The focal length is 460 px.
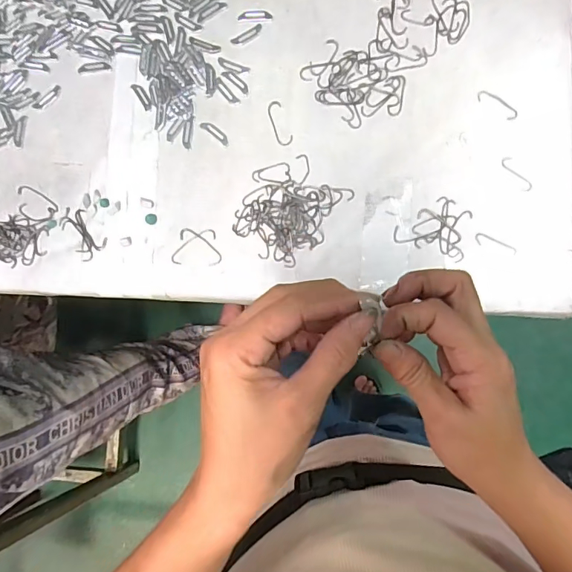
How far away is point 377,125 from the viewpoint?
46.2cm

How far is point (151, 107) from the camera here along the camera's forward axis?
482mm

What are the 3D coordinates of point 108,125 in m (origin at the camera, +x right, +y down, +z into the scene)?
(-0.189, -0.171, 0.485)

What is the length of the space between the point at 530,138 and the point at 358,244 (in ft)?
0.652

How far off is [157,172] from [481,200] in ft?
1.077

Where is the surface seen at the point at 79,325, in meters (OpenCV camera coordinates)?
(-0.567, 0.107, 1.253)

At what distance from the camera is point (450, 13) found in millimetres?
467

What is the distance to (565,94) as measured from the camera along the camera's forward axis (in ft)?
1.482

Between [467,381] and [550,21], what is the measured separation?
417 millimetres

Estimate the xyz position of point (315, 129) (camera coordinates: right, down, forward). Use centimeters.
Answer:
(3.0, -16.1, 46.9)

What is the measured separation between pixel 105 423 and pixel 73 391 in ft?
0.281

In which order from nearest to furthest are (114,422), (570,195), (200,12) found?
(570,195) < (200,12) < (114,422)

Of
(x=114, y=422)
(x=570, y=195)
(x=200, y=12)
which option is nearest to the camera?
(x=570, y=195)

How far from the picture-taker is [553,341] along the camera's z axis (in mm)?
1128

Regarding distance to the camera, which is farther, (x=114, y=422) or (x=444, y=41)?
(x=114, y=422)

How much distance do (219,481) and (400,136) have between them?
0.374 m

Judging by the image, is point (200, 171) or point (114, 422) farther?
point (114, 422)

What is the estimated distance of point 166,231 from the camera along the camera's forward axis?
469 mm

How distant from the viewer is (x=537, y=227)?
17.24 inches

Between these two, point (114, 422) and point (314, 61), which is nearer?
point (314, 61)

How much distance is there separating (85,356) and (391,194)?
1.812ft

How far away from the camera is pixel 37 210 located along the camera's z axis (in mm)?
482

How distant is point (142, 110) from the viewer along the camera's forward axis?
0.484 metres
